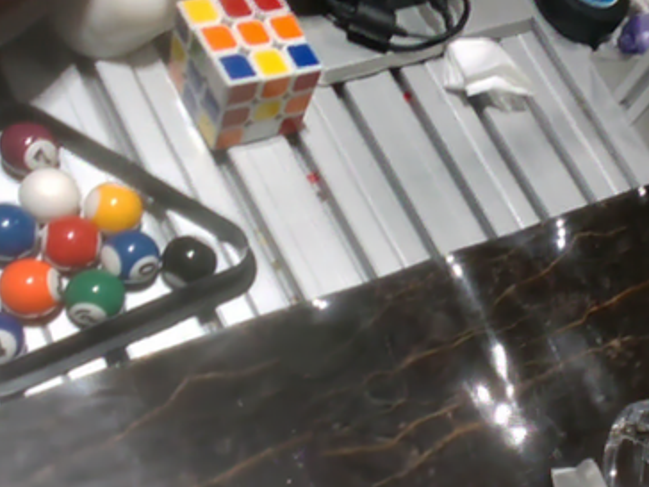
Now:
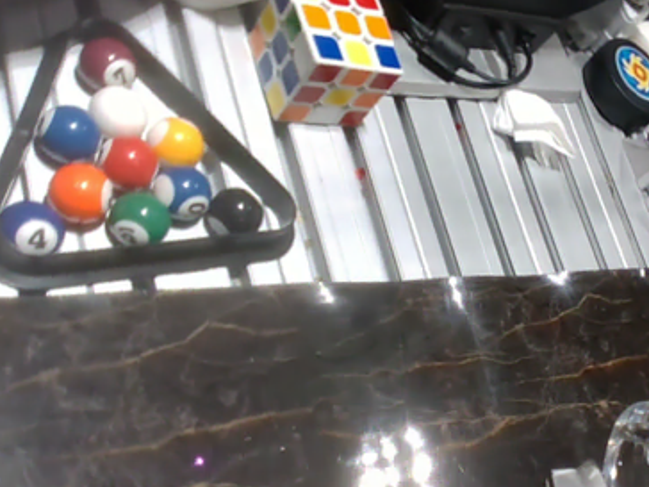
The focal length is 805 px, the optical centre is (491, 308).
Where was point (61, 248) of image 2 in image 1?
[27, 347]
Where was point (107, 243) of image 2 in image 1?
[72, 327]
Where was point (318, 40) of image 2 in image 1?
[225, 61]
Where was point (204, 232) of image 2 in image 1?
[164, 288]
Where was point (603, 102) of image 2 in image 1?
[560, 20]
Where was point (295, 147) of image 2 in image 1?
[239, 170]
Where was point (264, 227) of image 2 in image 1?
[222, 267]
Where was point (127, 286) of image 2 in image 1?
[101, 364]
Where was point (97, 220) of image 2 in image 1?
[55, 308]
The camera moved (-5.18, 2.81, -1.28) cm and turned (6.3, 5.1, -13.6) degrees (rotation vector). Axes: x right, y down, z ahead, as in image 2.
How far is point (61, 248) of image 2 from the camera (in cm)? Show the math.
Match in image 1: (27, 347)
Lens distortion: small
With the camera's turn undone = (27, 347) rotated by (-6.3, -5.1, 13.6) degrees = (-82, 314)
Parallax in x = -82 − 61 = -143 px
Pixels from centre = -82 − 491 = -573 px
Depth = (focal length × move right − pixels from centre × move ahead) / parallax = (805 × (-5.18) − (-573) × (-1.28)) / (-143) = (-4169.9 − 733.44) / (-143) = -4903.34 / (-143) = 34.3 cm
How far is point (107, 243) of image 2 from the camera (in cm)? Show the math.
Match in image 1: (72, 327)
Lens distortion: small
With the camera's turn undone = (72, 327) rotated by (-6.3, -5.1, 13.6) degrees = (-27, 305)
Parallax in x = -27 − 107 = -134 px
Pixels from centre = -27 − 491 = -518 px
Depth = (focal length × move right − pixels from centre × move ahead) / parallax = (805 × (-5.18) − (-518) × (-1.28)) / (-134) = (-4169.9 − 663.04) / (-134) = -4832.94 / (-134) = 36.1 cm
